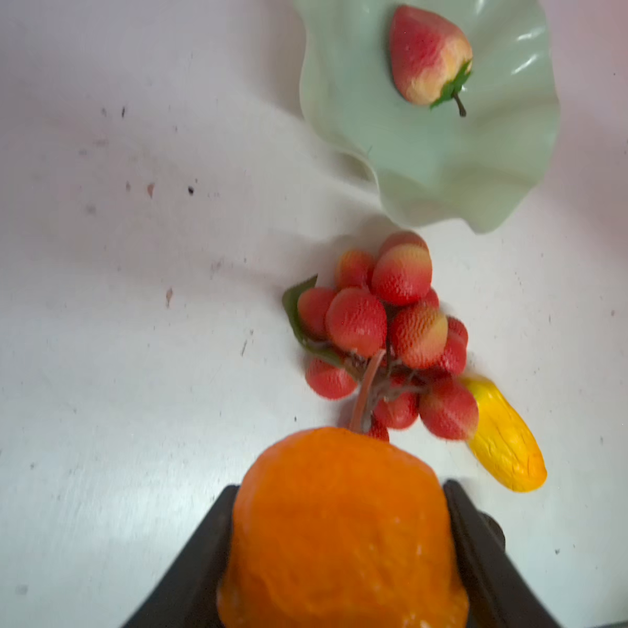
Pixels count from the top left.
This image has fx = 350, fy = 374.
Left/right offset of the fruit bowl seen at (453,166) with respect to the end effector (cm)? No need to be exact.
right by 11

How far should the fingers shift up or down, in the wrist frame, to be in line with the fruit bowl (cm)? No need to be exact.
up by 5

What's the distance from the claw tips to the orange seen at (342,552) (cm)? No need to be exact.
3

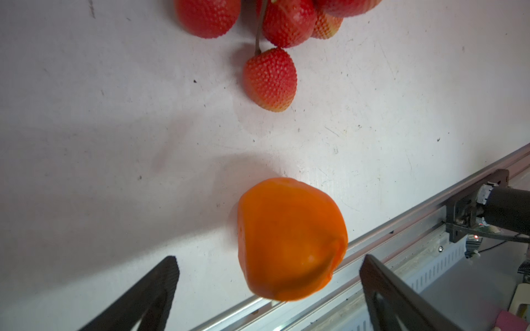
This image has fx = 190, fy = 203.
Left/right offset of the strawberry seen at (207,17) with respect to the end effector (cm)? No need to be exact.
left by 3

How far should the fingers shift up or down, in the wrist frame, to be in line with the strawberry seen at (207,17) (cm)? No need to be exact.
up by 11

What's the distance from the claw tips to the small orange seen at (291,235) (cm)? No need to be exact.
2

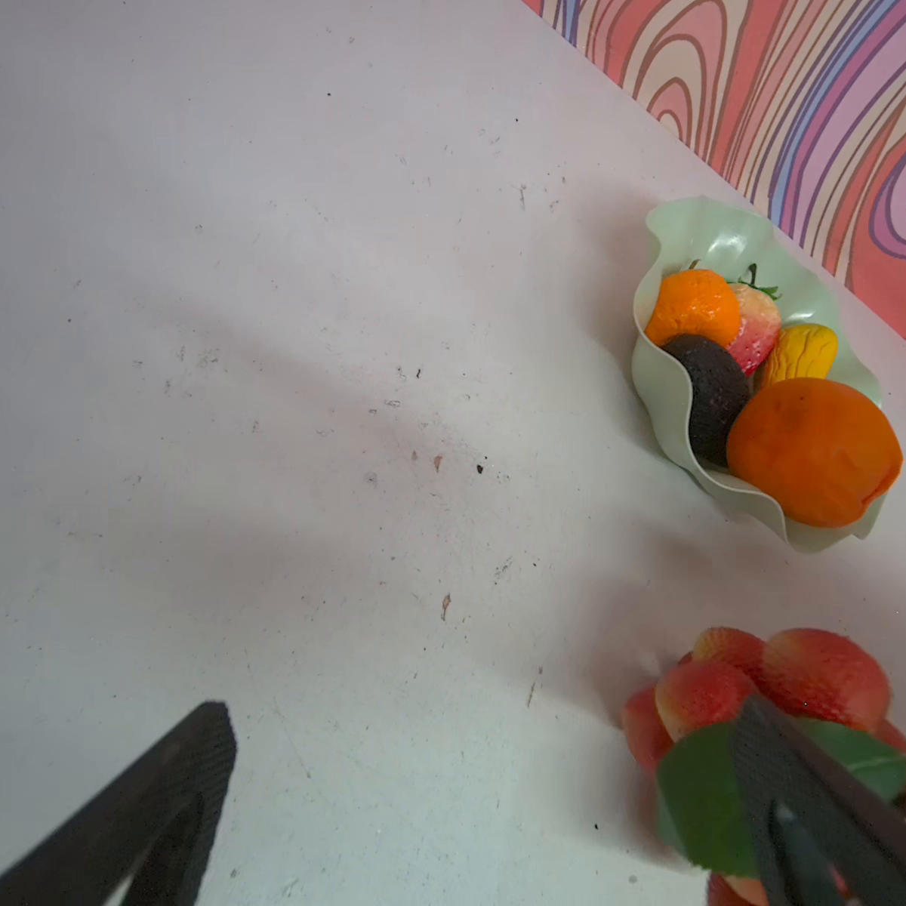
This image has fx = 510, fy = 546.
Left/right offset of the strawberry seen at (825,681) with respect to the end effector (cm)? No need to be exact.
right by 13

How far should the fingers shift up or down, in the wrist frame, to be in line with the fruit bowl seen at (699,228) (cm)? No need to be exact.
up by 6

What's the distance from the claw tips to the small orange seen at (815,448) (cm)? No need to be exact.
25

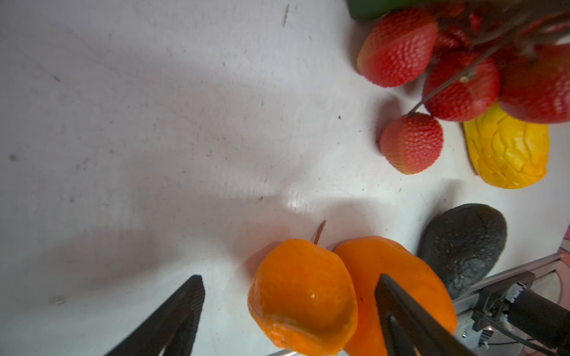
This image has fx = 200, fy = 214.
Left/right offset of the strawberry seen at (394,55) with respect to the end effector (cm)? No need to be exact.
right by 6

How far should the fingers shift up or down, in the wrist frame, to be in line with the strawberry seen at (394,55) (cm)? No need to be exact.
up by 9

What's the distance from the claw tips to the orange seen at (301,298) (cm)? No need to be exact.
1

